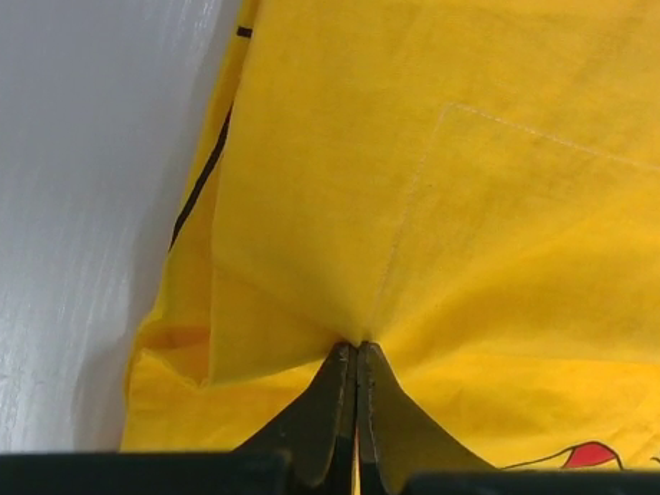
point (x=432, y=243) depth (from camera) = 15 cm
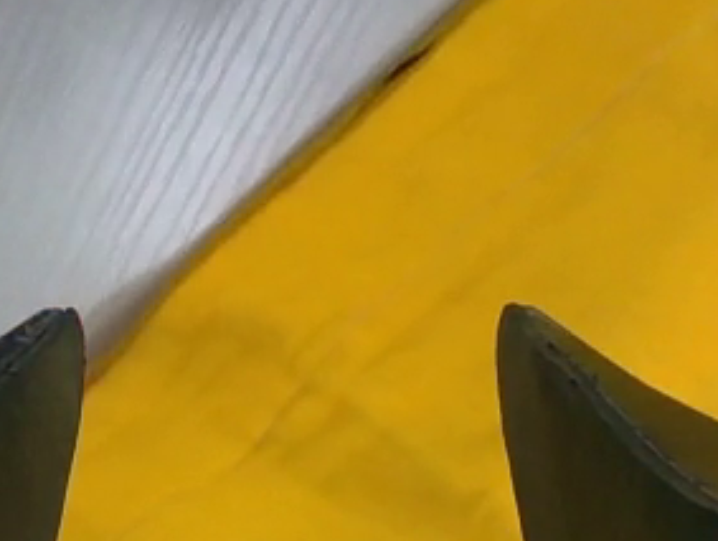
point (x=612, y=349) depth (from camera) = 28 cm
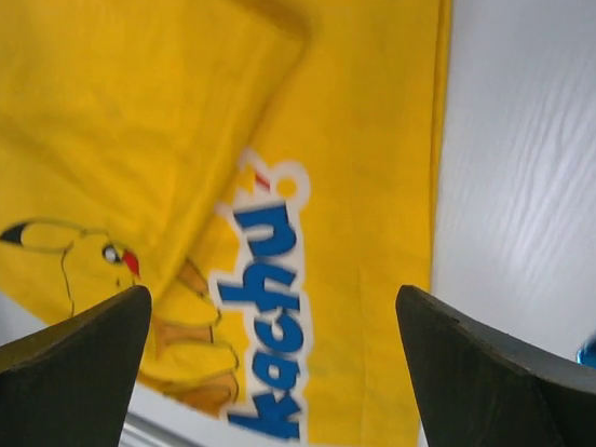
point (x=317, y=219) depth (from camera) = 28 cm
